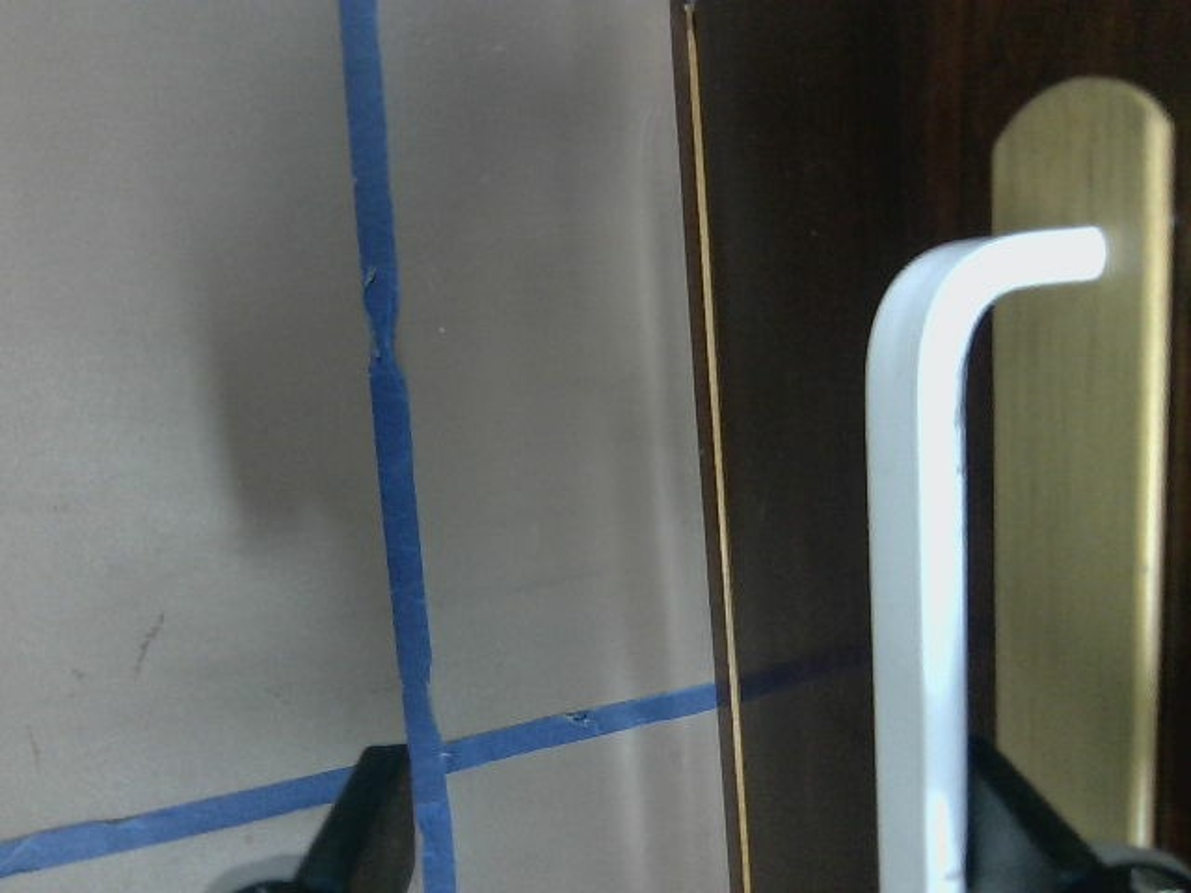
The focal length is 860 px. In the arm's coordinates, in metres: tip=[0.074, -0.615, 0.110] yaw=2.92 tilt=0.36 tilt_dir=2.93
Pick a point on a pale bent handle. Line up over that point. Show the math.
Pale bent handle: pixel (933, 307)
Spot straight below the gripper: (512, 597)
Gap right in the image ≈ 0.027 m
Gap up in the image ≈ 0.080 m
Image right, in the arm's axes = (cos(yaw), sin(yaw)) = (cos(2.92), sin(2.92)) = (-0.976, 0.220)
Image up, in the arm's axes = (-sin(yaw), cos(yaw)) = (-0.220, -0.976)
Move = gap right · image right + gap up · image up = 0.027 · (-0.976, 0.220) + 0.080 · (-0.220, -0.976) = (-0.044, -0.072) m
New position = tip + move = (0.074, -0.615) + (-0.044, -0.072) = (0.030, -0.687) m
Distance to move = √((-0.044)² + (-0.072)²) = 0.084 m
Lined up before the move (within 0.02 m)? 0.084 ≥ 0.02, so no
